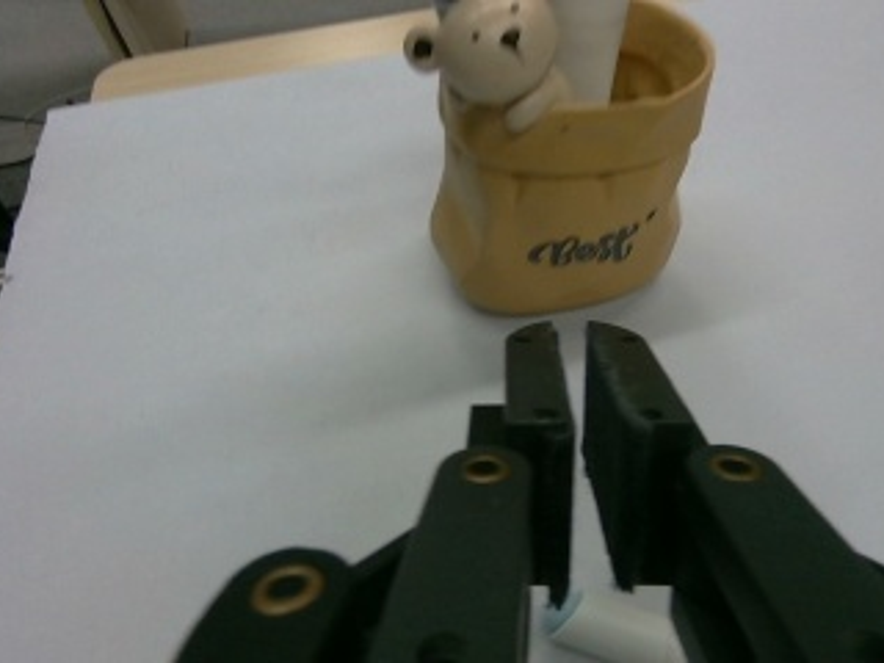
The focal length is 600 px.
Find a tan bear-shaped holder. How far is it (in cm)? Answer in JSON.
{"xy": [556, 214], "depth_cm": 16.6}
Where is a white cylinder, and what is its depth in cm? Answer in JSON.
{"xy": [600, 628], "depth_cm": 14.1}
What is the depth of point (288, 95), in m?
0.30
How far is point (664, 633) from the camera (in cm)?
14.1
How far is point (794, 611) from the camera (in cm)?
4.9
